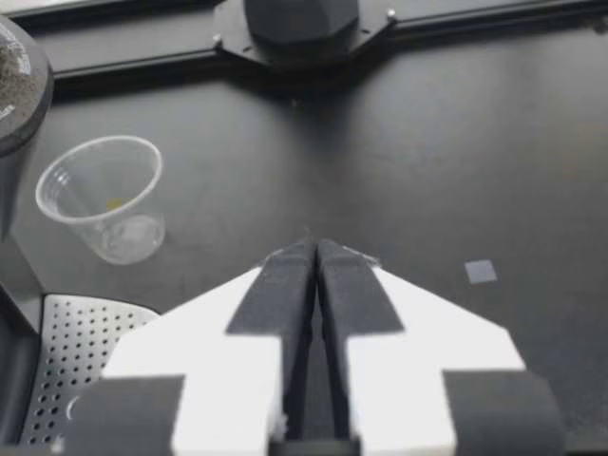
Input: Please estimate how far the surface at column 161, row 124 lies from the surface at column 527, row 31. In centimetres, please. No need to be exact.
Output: 38 cm
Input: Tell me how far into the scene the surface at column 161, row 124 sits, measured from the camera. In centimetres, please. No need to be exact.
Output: 58 cm
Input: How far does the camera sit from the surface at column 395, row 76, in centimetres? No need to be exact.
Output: 59 cm
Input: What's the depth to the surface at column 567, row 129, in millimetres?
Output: 513 mm
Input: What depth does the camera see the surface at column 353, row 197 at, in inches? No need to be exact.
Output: 19 in
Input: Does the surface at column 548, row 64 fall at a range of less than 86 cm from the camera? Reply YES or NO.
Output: YES
